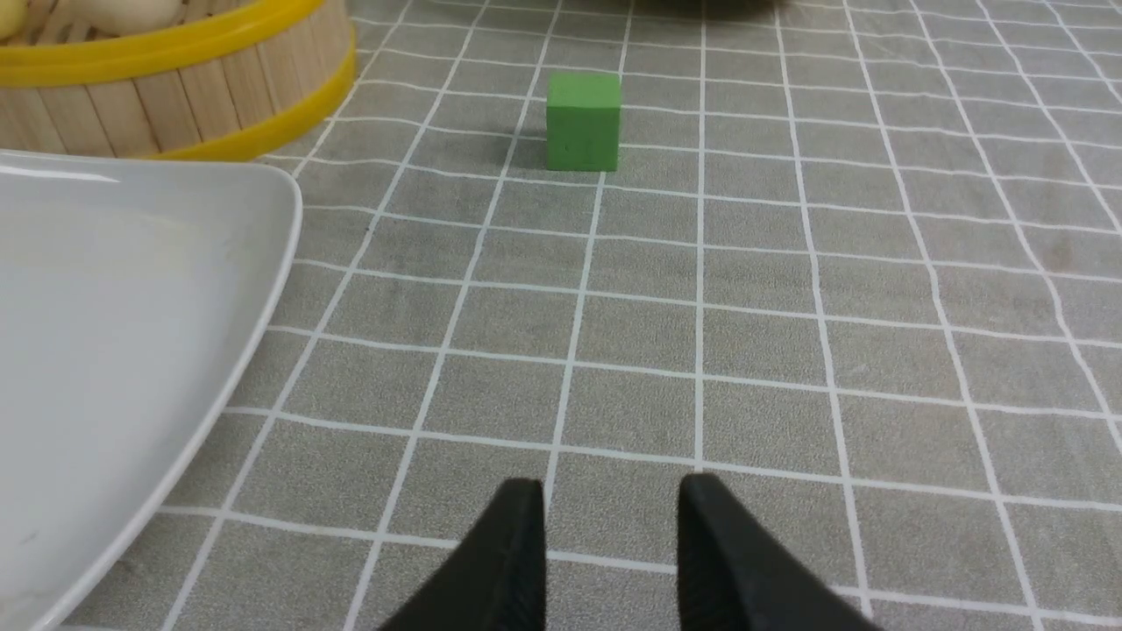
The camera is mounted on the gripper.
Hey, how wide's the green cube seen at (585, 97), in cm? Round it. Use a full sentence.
The green cube seen at (585, 97) is roughly 3 cm across.
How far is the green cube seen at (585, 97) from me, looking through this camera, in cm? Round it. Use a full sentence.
Relative to the camera, the green cube seen at (585, 97) sits at a depth of 35 cm.
